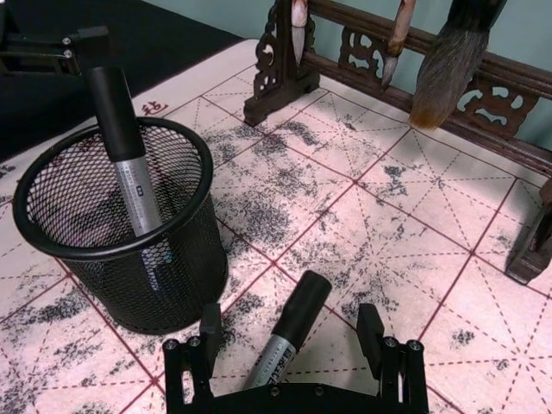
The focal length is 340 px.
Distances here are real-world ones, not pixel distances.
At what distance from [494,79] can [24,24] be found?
0.604 m

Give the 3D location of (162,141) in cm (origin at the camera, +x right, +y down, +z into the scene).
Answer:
(-6.3, -3.7, 19.2)

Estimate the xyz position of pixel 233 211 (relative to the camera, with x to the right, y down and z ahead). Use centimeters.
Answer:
(-3.1, 0.4, 26.3)

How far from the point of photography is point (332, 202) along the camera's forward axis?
26.8 cm

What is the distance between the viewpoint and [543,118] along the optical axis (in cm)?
29.3

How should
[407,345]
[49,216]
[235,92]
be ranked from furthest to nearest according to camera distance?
[235,92]
[49,216]
[407,345]

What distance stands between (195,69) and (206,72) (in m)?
0.016

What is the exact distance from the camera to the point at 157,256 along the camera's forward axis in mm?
150

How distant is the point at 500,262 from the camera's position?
233mm

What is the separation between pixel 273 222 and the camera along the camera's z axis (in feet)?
0.840

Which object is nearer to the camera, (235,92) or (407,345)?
(407,345)

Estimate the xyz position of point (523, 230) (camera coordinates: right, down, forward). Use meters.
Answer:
(0.185, 0.018, 0.250)

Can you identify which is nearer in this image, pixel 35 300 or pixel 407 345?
pixel 407 345

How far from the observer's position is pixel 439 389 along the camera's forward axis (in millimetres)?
184

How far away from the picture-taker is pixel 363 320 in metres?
0.151

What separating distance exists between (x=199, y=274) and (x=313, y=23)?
24.0 centimetres

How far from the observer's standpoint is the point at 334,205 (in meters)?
0.266

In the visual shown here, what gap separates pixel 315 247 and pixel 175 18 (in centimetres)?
43.5

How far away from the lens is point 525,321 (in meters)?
0.207

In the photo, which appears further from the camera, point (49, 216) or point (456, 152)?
point (456, 152)

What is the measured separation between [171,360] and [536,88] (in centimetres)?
24.0

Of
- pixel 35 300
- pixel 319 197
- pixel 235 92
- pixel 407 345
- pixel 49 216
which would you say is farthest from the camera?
pixel 235 92

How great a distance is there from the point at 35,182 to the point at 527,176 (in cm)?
35.2
